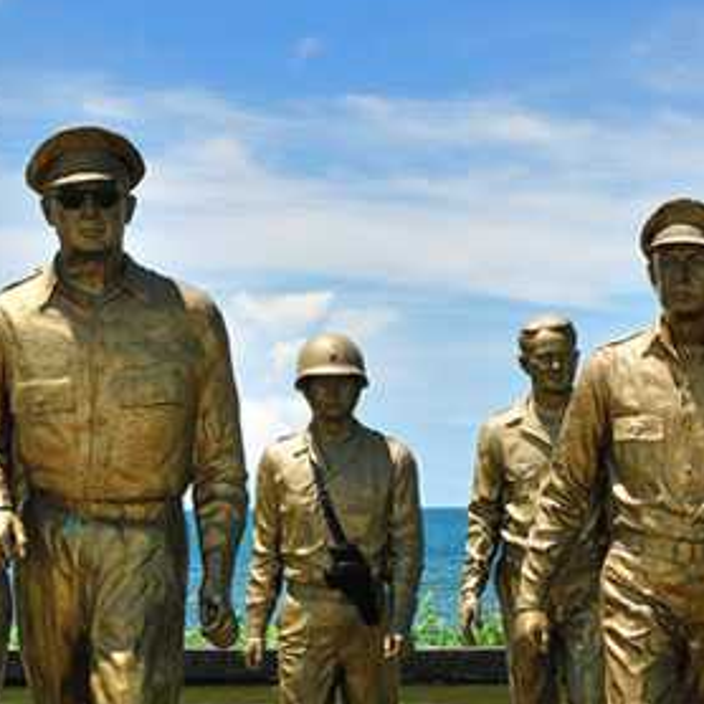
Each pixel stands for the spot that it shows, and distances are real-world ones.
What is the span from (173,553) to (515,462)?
5.00 metres

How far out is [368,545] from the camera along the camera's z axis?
41.1 feet

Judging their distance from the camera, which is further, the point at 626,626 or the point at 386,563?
the point at 386,563

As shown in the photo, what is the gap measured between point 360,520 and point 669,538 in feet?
8.59

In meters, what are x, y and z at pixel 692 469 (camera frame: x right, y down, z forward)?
(1.17, 0.40, 10.08)

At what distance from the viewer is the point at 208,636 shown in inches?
373

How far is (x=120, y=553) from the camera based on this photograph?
31.0 ft

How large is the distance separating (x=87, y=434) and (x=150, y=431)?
0.67 ft

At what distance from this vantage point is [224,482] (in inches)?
376

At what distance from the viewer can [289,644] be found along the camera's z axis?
12.5 meters

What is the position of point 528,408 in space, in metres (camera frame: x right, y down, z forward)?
(0.87, 0.28, 14.50)

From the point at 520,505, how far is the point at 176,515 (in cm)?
490

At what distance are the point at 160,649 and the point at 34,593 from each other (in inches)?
18.2

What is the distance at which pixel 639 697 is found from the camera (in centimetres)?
1011

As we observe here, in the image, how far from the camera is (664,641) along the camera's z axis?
10173 millimetres

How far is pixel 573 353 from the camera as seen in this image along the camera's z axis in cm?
1445

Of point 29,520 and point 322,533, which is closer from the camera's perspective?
point 29,520

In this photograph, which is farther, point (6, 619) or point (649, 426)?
point (6, 619)

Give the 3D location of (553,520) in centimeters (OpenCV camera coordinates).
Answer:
(72, 60, 1051)

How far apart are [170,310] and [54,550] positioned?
0.87 meters

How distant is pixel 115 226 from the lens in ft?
31.5
